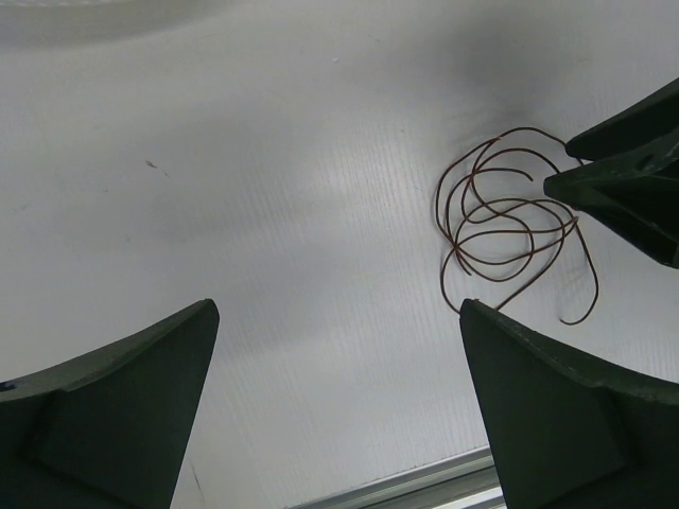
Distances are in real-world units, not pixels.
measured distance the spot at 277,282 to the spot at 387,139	122 mm
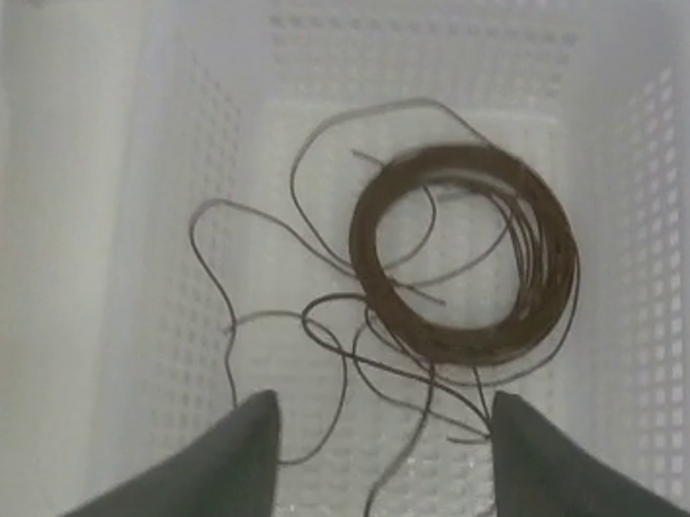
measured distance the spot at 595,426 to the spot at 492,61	212 mm
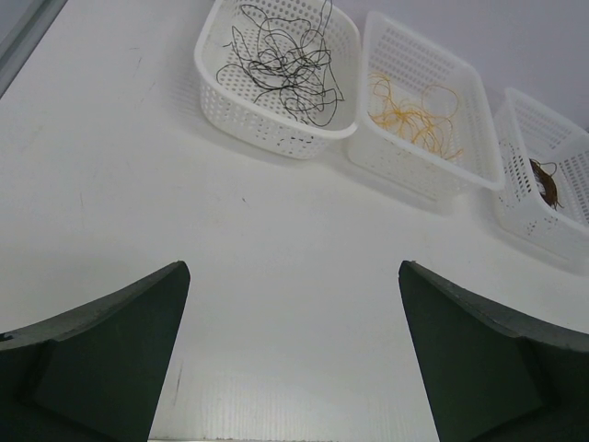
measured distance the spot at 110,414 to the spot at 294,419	319 mm
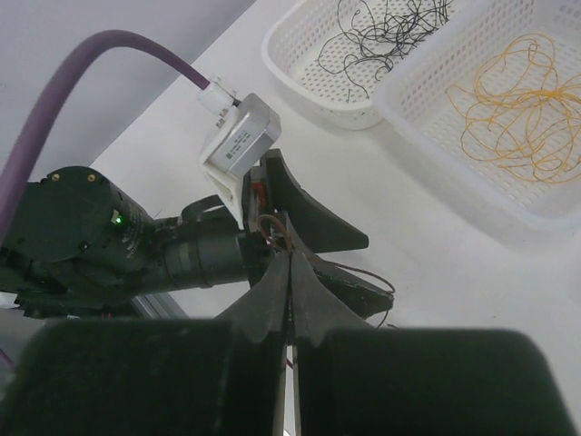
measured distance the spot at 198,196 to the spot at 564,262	502 mm
